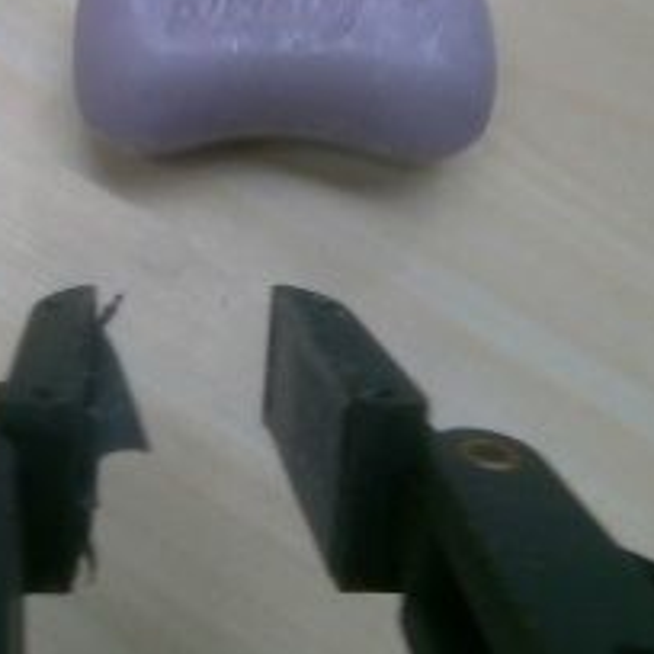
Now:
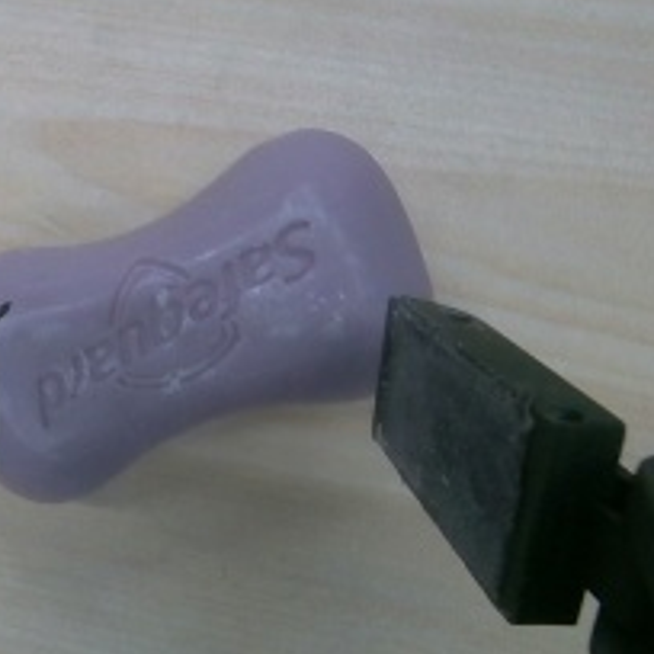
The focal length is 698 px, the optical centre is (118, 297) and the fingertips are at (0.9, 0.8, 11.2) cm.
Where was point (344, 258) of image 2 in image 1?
[449, 3]
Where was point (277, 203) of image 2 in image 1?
out of view
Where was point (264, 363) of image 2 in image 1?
[367, 59]
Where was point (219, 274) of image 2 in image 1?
out of view
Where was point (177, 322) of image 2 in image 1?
[308, 0]
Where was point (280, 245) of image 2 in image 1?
out of view
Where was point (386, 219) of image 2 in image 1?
[476, 5]
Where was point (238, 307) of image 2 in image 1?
[359, 6]
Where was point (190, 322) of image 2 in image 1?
[318, 4]
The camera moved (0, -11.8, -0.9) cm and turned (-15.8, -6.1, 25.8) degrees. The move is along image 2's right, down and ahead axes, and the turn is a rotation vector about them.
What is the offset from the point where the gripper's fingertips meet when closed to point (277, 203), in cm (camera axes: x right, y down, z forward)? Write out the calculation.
Match in image 1: out of view, so can't triangulate
Depth ≈ 12.8 cm
Right of the camera = (x − centre x) × depth / focal length = (277 − 118) × 12.8 / 698 = 2.9 cm
Down from the camera = (y − centre y) × depth / focal length = (203 − 297) × 12.8 / 698 = -1.7 cm
From the fingertips = (right, down, depth) − fingertips = (2.9, -1.7, 12.8) − (0.9, 0.8, 11.2) = (2.0, -2.5, 1.6) cm
Between the fingers? no
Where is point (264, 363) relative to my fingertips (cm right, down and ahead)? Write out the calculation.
Match in image 1: (367, 59)
Lens distortion: small
With the camera's turn undone = (367, 59) rotated by (15.8, 6.1, -25.8) degrees = (296, -325)
Shift in y = -325 − 363 = -688 px
Pixels from centre = -325 − 297 = -622 px
Depth = (focal length × move down − pixels from centre × move ahead) / shift = (698 × (-11.8) − (-622) × (-0.9)) / (-688) = (-8236.4 − 559.8) / (-688) = -8796.2 / (-688) = 12.8 cm
Right of the camera = (x − centre x) × depth / focal length = (264 − 118) × 12.8 / 698 = 2.7 cm
Down from the camera = (y − centre y) × depth / focal length = (363 − 297) × 12.8 / 698 = 1.2 cm
From the fingertips = (right, down, depth) − fingertips = (2.7, 1.2, 12.8) − (0.9, 0.8, 11.2) = (1.8, 0.4, 1.6) cm
Between the fingers? maybe
